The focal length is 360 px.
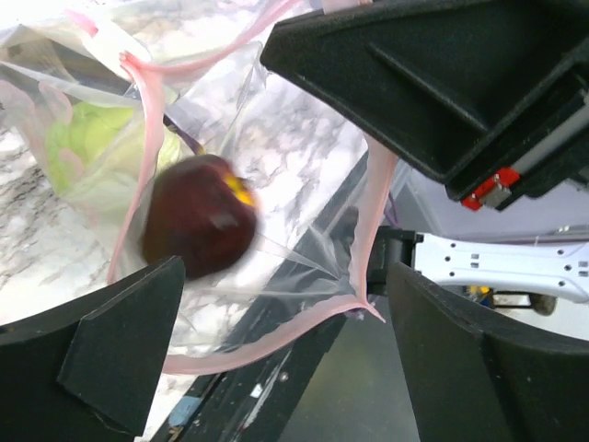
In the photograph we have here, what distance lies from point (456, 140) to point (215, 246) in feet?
0.419

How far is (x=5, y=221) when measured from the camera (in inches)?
11.81

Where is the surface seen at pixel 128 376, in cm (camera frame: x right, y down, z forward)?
(-4.8, 4.3, 10.2)

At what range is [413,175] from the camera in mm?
741

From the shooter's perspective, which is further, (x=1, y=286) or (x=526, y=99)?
(x=1, y=286)

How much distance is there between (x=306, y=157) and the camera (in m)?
0.543

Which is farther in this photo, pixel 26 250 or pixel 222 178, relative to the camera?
pixel 26 250

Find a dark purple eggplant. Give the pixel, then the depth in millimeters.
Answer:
[199, 217], 191 millimeters

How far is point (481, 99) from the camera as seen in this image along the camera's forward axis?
4.74 inches

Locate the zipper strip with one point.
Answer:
(277,333)

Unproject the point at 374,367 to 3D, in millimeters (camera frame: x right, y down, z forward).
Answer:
(130, 241, 607)

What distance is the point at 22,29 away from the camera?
12.46 inches

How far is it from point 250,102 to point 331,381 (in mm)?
418

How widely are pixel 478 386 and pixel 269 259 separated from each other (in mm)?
417

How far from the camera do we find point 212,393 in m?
0.416

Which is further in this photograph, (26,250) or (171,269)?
(26,250)

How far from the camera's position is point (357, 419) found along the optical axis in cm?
56.8

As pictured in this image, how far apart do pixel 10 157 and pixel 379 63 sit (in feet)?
1.084

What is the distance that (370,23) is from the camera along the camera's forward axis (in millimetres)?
112
